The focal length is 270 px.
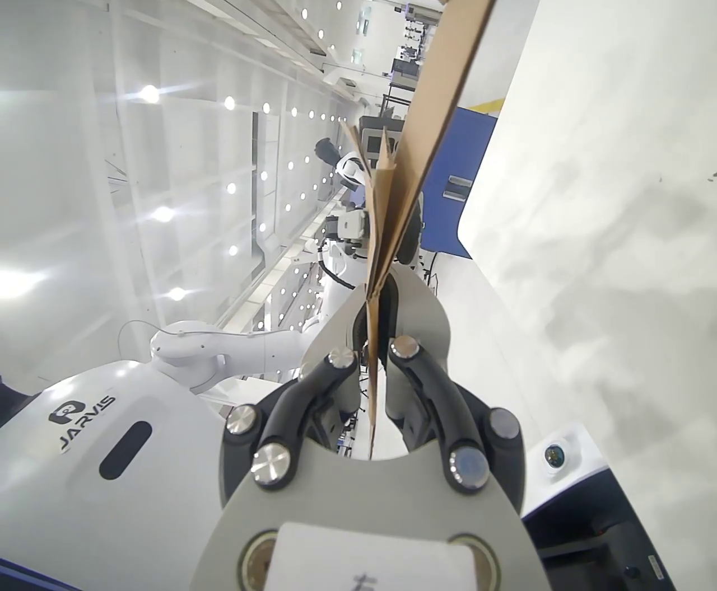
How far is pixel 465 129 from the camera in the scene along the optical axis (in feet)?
3.703

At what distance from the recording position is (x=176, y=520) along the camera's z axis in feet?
0.859

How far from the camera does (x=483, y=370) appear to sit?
176.5cm

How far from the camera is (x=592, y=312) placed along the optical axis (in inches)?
9.55

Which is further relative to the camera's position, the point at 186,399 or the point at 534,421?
the point at 534,421

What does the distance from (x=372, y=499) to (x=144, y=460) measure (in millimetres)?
383

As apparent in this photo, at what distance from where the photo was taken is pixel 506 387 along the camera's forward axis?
1481mm

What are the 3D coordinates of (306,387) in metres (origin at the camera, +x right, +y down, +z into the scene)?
(-0.019, 0.031, 0.079)

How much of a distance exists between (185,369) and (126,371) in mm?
152

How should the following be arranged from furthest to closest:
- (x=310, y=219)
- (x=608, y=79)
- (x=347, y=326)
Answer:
(x=310, y=219)
(x=608, y=79)
(x=347, y=326)

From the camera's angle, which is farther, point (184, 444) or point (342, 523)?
point (184, 444)

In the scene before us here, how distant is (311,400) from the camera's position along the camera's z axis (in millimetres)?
76

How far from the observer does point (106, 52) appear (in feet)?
8.589

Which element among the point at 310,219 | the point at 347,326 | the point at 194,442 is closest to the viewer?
the point at 347,326

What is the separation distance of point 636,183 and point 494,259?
8.51 inches

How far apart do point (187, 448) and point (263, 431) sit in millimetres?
374

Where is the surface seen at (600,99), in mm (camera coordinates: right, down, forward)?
(251, -206, 286)

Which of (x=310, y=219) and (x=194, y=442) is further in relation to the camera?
(x=310, y=219)

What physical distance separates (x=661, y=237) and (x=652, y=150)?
8.1 centimetres

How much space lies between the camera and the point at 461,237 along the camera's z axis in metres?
0.593

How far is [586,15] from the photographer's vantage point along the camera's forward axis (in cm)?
32.9

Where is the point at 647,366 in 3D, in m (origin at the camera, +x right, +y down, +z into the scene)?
(0.195, 0.059, 0.186)

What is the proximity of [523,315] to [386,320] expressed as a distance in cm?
28.8
